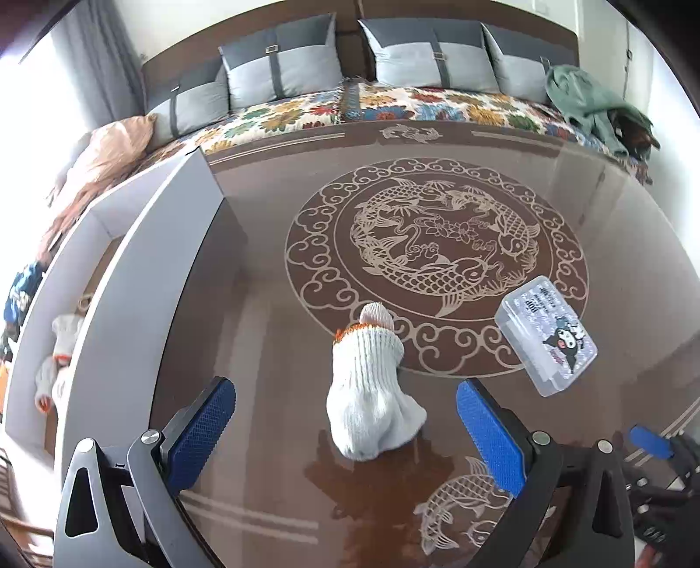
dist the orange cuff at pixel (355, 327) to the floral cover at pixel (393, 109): 801 mm.
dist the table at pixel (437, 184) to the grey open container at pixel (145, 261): 362 mm.
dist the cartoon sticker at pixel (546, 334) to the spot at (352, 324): 160 mm.
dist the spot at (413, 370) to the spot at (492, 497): 122 mm.
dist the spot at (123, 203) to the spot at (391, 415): 529 mm.
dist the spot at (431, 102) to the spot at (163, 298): 955 mm.
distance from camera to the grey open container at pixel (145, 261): 218 mm.
